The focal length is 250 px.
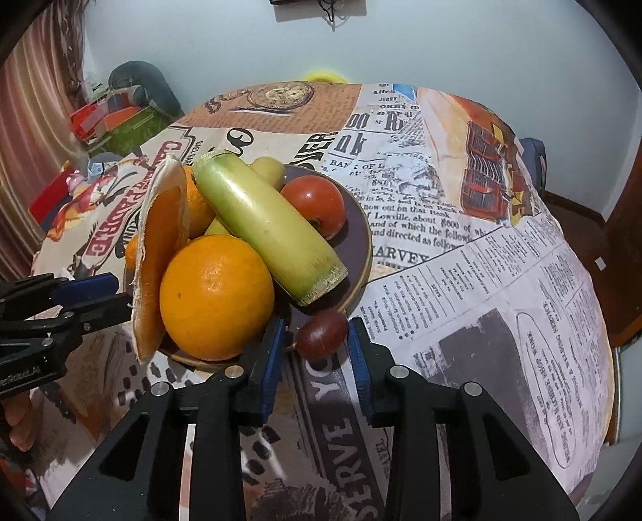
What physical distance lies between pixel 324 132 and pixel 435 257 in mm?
247

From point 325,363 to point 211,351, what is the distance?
64 mm

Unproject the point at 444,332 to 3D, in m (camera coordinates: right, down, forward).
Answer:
(0.079, 0.041, 0.131)

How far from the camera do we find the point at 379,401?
0.065 m

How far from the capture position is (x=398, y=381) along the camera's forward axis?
6.9cm

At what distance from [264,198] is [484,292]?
154 millimetres

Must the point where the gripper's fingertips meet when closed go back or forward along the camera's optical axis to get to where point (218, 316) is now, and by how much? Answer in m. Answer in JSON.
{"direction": "back", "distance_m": 0.033}

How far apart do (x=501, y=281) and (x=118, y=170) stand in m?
0.499

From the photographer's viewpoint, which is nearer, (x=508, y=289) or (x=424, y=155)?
(x=508, y=289)

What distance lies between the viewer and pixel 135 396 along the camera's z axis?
0.384ft

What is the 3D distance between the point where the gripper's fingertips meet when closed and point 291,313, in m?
0.020

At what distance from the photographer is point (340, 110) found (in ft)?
1.152

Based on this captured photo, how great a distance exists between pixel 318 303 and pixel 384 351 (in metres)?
0.055

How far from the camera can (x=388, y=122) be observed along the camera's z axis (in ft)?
0.990

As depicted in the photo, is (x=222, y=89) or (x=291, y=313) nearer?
(x=291, y=313)

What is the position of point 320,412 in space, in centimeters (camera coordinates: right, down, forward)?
(0.4, 7.9, 11.7)

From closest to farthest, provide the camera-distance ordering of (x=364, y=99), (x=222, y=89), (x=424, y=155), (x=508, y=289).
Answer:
1. (x=508, y=289)
2. (x=424, y=155)
3. (x=364, y=99)
4. (x=222, y=89)

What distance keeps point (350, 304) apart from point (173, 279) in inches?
3.99

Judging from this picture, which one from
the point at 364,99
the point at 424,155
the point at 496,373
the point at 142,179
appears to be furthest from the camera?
the point at 364,99

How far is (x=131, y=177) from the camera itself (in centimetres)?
29.1

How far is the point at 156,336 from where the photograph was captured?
0.355ft

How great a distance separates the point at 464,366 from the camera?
0.384 ft

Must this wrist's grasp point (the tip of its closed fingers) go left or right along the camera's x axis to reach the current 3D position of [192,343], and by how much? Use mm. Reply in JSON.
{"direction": "left", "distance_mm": 56}

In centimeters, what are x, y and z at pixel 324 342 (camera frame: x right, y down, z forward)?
(0.5, 3.7, 11.3)

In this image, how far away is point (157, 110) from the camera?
103.5cm

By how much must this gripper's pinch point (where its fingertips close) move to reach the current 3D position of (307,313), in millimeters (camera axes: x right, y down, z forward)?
(-4, -10, 8)
